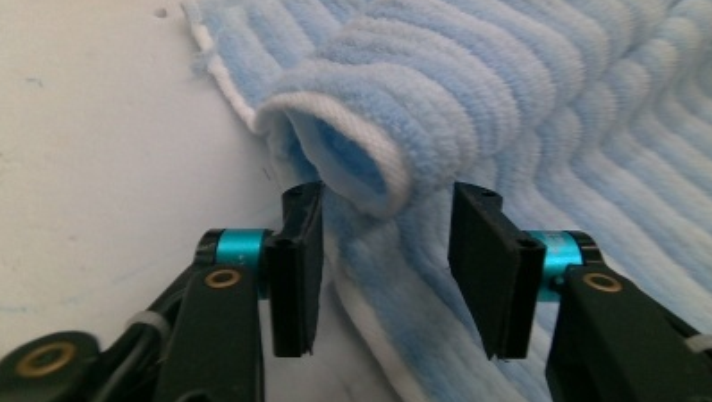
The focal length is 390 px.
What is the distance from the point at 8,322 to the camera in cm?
9.9

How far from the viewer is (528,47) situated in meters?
0.110

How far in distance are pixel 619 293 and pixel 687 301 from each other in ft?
0.275

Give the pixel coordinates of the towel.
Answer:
[508,90]

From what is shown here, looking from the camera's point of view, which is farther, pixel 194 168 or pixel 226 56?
pixel 226 56

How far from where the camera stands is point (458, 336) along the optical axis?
108mm

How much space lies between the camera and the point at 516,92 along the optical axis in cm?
11.5

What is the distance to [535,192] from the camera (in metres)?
0.128

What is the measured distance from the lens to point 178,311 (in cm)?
6.6

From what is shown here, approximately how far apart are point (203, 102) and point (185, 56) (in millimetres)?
29

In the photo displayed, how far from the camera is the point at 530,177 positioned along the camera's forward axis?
12.9cm

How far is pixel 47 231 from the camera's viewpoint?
11.3 cm

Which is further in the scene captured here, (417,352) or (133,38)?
(133,38)

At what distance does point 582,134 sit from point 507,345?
99mm

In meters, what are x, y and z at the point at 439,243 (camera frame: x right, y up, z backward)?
(0.022, -0.011, -0.103)

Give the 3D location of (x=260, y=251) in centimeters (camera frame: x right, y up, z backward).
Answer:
(-1.9, -1.0, -7.6)

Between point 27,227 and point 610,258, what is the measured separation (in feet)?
0.594
